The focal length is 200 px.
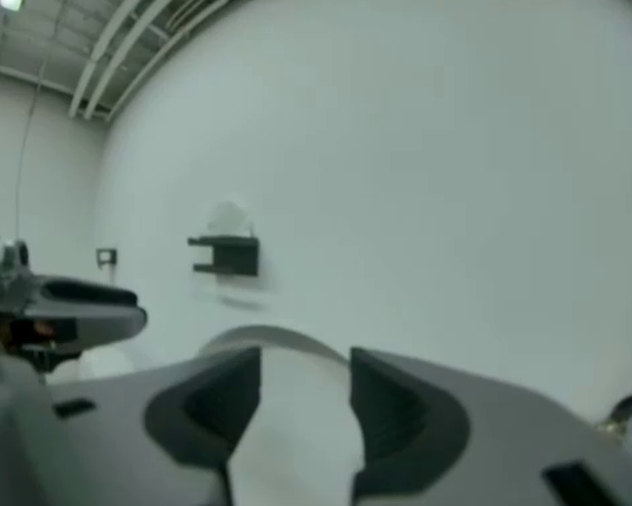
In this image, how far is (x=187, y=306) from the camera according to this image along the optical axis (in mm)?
599

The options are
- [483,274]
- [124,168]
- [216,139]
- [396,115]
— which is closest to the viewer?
[483,274]

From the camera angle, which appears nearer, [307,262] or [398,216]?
[398,216]

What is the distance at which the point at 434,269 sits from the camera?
350 mm

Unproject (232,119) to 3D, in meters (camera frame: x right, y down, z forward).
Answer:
(-0.265, -0.438, 0.550)

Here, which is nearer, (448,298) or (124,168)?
(448,298)

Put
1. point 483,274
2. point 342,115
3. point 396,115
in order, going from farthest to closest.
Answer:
point 342,115 → point 396,115 → point 483,274

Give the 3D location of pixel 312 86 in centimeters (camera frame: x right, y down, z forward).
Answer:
(-0.1, -44.9, 45.0)

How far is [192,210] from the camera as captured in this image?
0.598 m

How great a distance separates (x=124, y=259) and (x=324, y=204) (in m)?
1.177

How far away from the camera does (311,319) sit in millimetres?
435

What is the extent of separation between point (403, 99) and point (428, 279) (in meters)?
0.391

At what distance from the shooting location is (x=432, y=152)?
1.152 ft

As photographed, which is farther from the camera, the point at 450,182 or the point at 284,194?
the point at 284,194

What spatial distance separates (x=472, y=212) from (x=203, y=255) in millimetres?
694

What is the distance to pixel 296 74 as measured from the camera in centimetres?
47.0

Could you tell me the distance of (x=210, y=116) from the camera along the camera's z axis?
0.598 m

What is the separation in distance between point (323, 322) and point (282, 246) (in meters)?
0.197

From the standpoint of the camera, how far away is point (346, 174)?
0.415 m

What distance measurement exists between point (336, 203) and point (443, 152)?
24.2cm

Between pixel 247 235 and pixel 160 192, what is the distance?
1.868ft

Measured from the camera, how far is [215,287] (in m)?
0.547

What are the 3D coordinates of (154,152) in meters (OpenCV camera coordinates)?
(-0.802, -0.506, 0.759)
